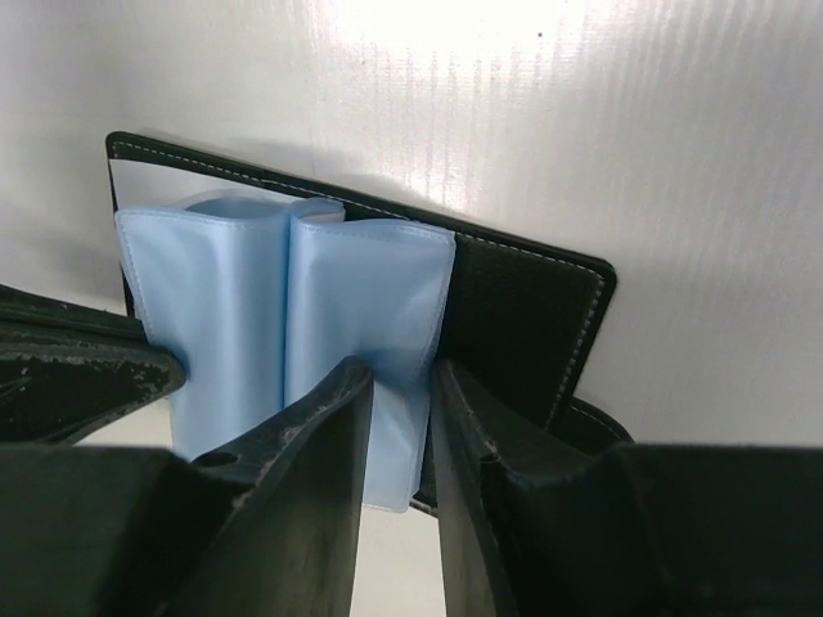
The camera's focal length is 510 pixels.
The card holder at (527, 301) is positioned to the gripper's right.
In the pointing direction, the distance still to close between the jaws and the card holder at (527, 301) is 0.8 cm.
